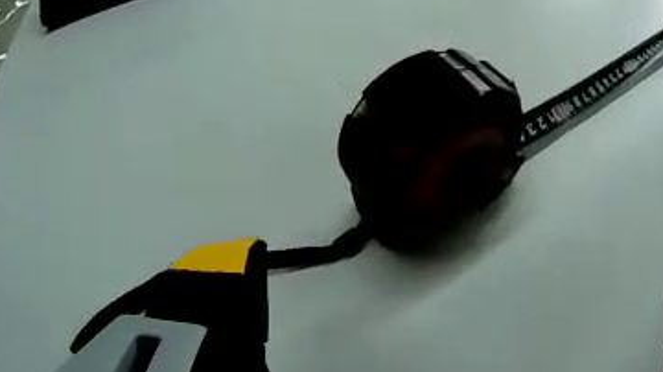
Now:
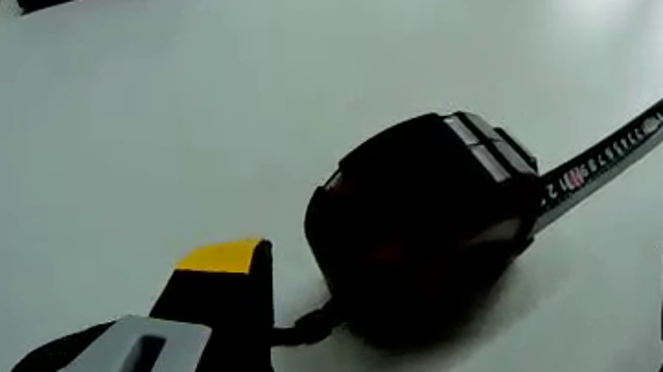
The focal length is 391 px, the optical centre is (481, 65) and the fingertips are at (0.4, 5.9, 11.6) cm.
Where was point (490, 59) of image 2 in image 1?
[485, 21]
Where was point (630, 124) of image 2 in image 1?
[611, 64]
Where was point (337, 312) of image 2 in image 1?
[367, 231]
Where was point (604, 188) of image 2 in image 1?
[589, 121]
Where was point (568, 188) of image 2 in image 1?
[555, 120]
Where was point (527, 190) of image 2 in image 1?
[507, 104]
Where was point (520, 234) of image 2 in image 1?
[508, 147]
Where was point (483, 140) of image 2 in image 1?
[469, 66]
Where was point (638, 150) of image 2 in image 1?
[619, 87]
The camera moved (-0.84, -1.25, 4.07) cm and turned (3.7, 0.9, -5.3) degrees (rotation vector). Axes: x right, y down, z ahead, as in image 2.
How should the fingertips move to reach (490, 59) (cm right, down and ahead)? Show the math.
Same point in image 1: (485, 21)
Lens distortion: too large to triangulate
Depth ≈ 33.4 cm
Right of the camera = (x - centre x) * depth / focal length = (490 - 481) * 33.4 / 391 = 0.8 cm
Down from the camera = (y - centre y) * depth / focal length = (59 - 65) * 33.4 / 391 = -0.5 cm
Offset = (right, down, depth) - fingertips = (0.8, -0.5, 33.4) - (0.4, 5.9, 11.6) = (0.4, -6.4, 21.8) cm
Would the fingertips close on that exact spot? no
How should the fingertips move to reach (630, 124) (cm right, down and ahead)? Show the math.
Same point in image 1: (611, 64)
Lens distortion: too large to triangulate
Depth ≈ 27.5 cm
Right of the camera ≈ 11.2 cm
Down from the camera ≈ 4.4 cm
Offset = (right, down, depth) - fingertips = (11.2, 4.4, 27.5) - (0.4, 5.9, 11.6) = (10.8, -1.5, 15.9) cm
Would the fingertips close on that exact spot? no
